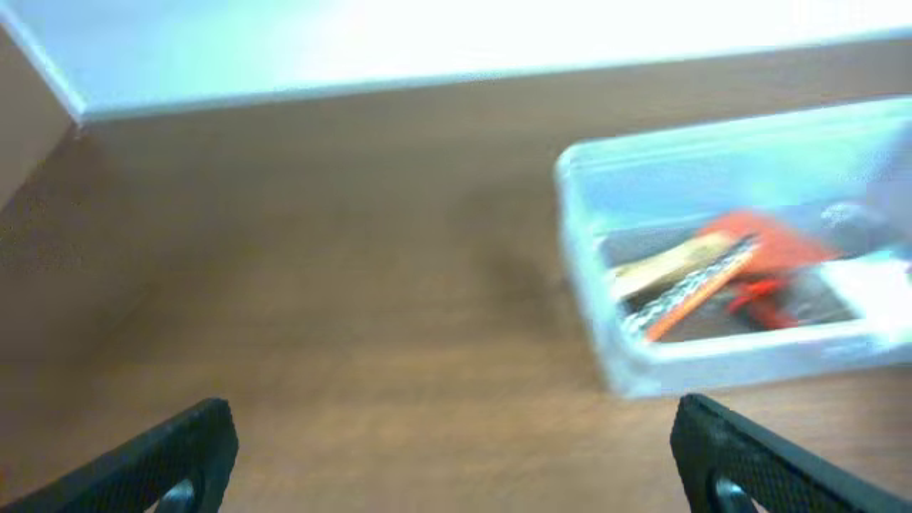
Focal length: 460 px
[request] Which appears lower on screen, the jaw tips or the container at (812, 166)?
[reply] the jaw tips
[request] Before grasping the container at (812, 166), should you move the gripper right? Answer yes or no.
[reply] yes
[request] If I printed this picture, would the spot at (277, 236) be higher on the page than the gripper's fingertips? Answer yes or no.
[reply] yes
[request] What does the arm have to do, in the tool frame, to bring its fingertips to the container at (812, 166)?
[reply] right 0.307m, down 0.031m, forward 0.321m
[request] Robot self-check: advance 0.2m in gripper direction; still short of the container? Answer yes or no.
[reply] yes
